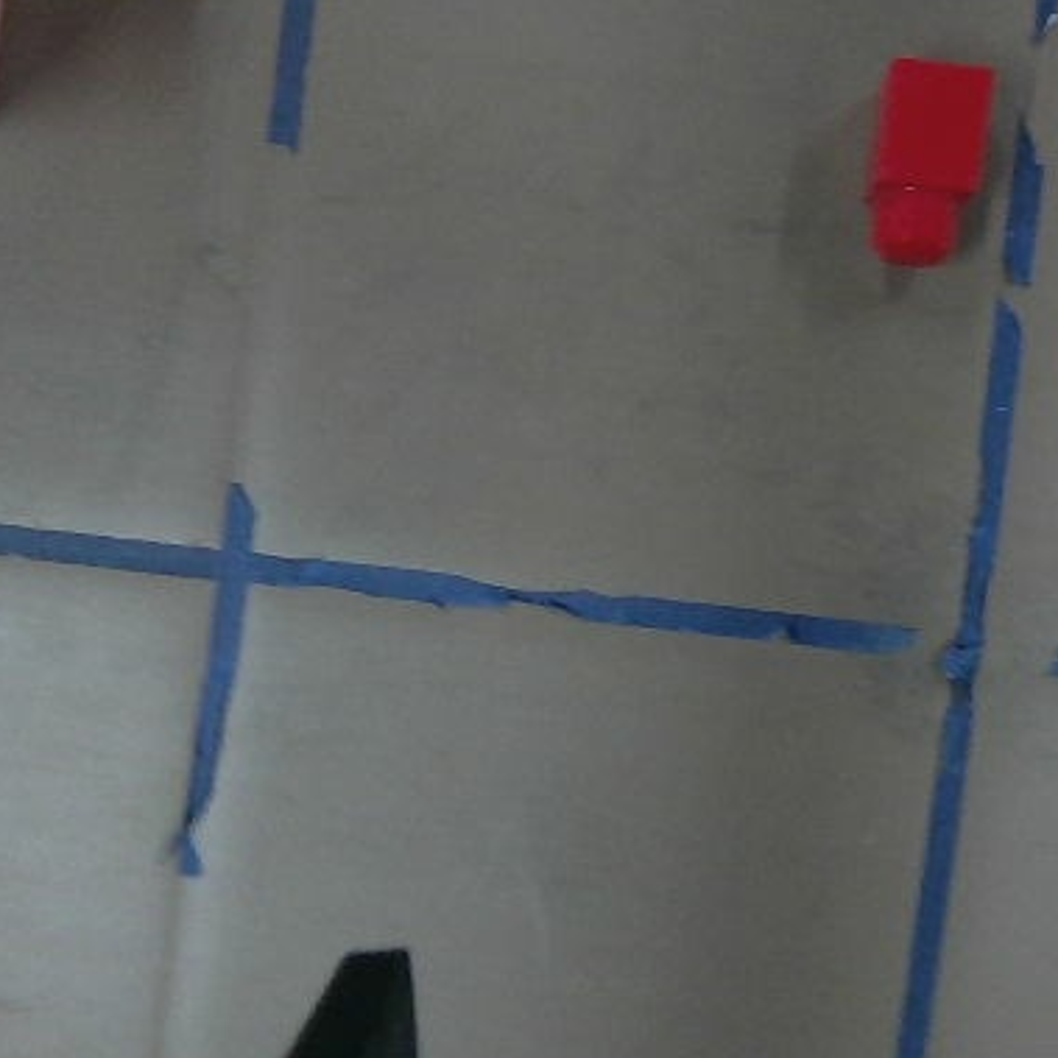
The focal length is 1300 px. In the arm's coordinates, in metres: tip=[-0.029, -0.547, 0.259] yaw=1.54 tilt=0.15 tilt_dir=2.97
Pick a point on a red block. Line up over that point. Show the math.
Red block: pixel (933, 101)
Spot straight below the gripper: (731, 716)
Offset right in the image ≈ 0.063 m
Offset up in the image ≈ 0.186 m
Image right, in the arm's axes = (cos(yaw), sin(yaw)) = (cos(1.54), sin(1.54)) = (0.031, 1.000)
Image up, in the arm's axes = (-sin(yaw), cos(yaw)) = (-1.000, 0.031)
Move = offset right * image right + offset up * image up = 0.063 * (0.031, 1.000) + 0.186 * (-1.000, 0.031) = (-0.184, 0.069) m
Goal = tip + move = (-0.029, -0.547) + (-0.184, 0.069) = (-0.213, -0.478) m
Distance to move = sqrt((-0.184)^2 + 0.069^2) = 0.197 m
Lined up before the move (within 0.02 m)? 0.197 >= 0.02, so no
